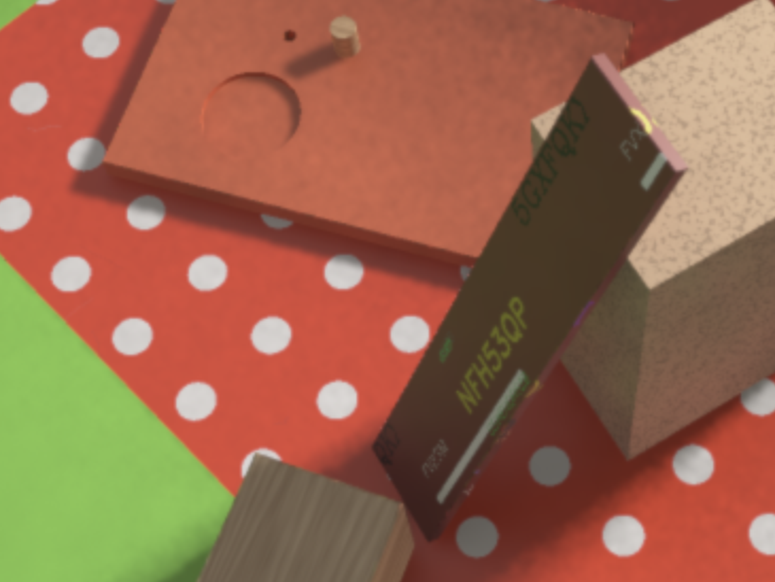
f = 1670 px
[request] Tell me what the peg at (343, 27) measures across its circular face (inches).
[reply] ~0.4in
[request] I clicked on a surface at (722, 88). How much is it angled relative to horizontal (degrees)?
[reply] ~0 deg
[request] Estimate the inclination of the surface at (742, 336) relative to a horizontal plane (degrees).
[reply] ~90 deg
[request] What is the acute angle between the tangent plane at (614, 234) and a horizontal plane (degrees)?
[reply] ~65 deg
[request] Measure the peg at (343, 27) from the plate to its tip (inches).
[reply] ~0.6in
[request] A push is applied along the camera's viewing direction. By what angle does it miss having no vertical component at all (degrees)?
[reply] ~65 deg
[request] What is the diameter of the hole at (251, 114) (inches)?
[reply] ~1.6in
